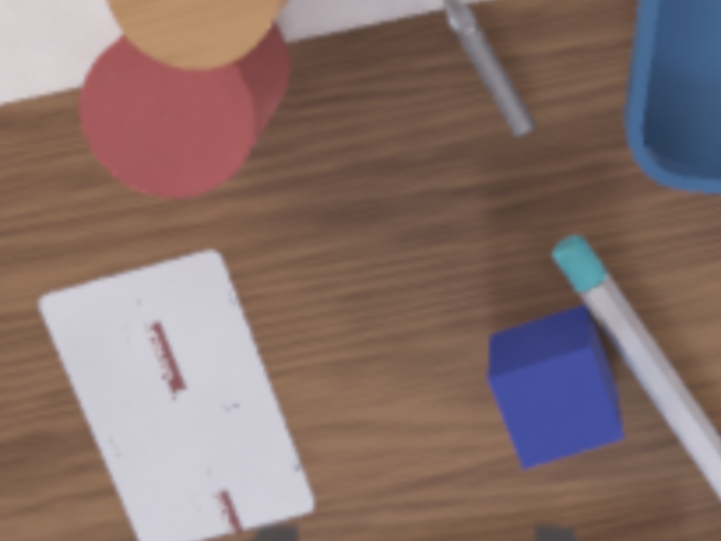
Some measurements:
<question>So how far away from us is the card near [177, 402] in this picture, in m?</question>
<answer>0.439</answer>
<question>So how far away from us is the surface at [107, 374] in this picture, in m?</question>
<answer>0.438</answer>
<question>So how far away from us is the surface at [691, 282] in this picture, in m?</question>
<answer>0.410</answer>
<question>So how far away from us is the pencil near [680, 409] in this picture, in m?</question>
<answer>0.415</answer>
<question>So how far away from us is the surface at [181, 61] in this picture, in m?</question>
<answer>0.318</answer>
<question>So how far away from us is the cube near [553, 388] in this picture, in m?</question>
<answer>0.395</answer>
